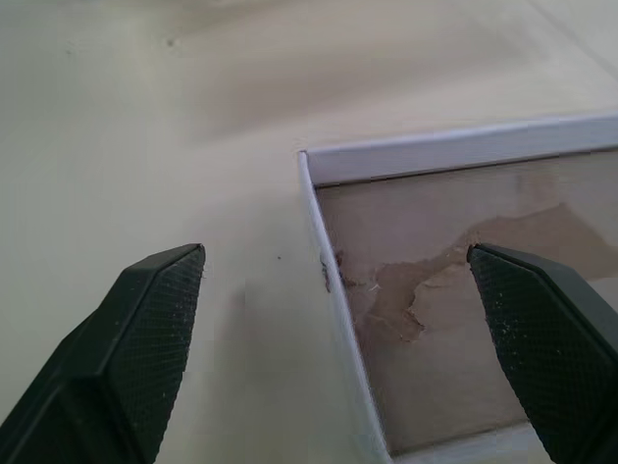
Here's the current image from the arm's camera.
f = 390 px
Q: What is the distance between the camera and the spot at pixel <393, 288> (m)?
A: The spot at pixel <393, 288> sits about 0.122 m away.
Q: the depth at the spot at pixel <541, 378> (m)?
A: Close to 0.071 m.
Q: Estimate how far from the lens the spot at pixel <493, 303> is. (in m)
A: 0.090 m or so.
Q: Give me the range from the camera to the spot at pixel <367, 217>. (in m)
A: The depth is 0.128 m.
Q: So how far away from us is the spot at pixel <497, 182> in this picture (m)?
A: About 0.143 m.
Q: How far from the camera would you say the spot at pixel <577, 359> is (m)?
A: The camera is 0.063 m from the spot at pixel <577, 359>.
Q: What depth does the camera see the spot at pixel <578, 410> at (m)?
A: Its depth is about 0.063 m.
Q: If you stretched a string from the spot at pixel <577, 359> straight to the spot at pixel <493, 303>, how long would it be (m)?
A: Around 0.027 m.
